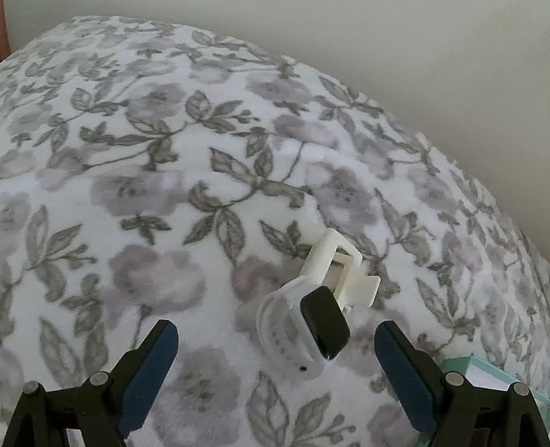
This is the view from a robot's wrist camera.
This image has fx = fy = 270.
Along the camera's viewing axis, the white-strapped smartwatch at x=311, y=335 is 12.2 cm out.
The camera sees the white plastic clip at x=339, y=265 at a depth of 17.5 cm.
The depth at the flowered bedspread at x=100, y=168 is 19.0 cm.
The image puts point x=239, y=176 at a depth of 21.2 cm.
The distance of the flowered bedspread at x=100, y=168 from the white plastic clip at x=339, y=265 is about 20.6 cm.
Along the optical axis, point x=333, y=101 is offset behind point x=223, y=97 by 4.0 cm.
